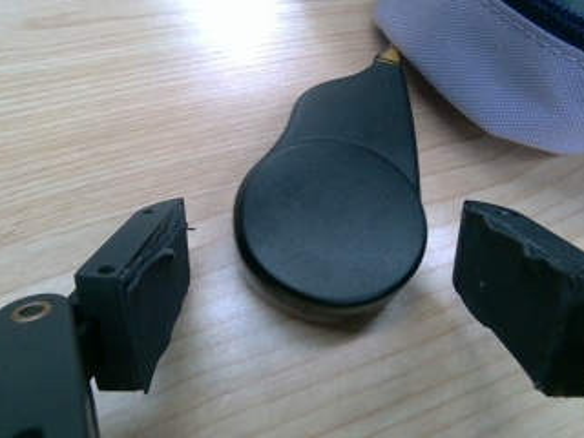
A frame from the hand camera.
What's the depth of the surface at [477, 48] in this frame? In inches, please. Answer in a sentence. The camera's distance to the surface at [477, 48] comes out to 4.4 in.
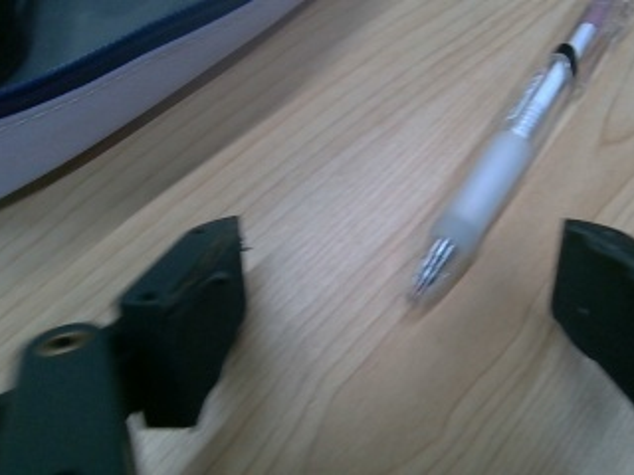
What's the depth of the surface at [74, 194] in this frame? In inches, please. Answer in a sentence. The camera's distance to the surface at [74, 194] comes out to 4.8 in.
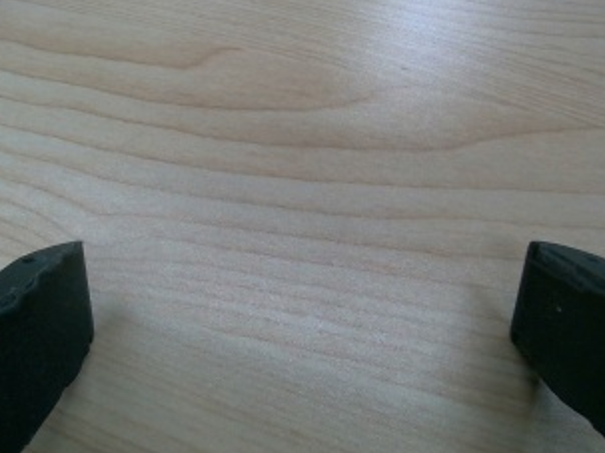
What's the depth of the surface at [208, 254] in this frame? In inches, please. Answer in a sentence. The camera's distance to the surface at [208, 254] comes out to 4.1 in.
